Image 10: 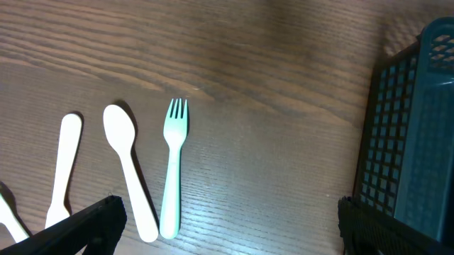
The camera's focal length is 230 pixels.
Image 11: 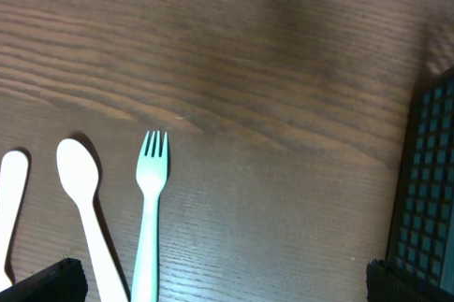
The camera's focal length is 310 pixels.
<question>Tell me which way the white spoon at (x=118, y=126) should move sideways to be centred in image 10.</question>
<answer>Right.</answer>
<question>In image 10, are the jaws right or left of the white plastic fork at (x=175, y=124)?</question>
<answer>Right.</answer>
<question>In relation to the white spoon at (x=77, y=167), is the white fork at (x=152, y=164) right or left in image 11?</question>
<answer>Right.</answer>
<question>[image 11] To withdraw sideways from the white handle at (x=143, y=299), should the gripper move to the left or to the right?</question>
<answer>Right.</answer>
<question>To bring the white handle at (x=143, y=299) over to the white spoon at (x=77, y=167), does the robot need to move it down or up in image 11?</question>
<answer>Up.</answer>
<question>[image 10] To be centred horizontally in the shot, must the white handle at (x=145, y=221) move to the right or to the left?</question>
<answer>Right.</answer>
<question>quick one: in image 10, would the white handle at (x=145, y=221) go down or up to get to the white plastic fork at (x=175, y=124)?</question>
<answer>Up.</answer>
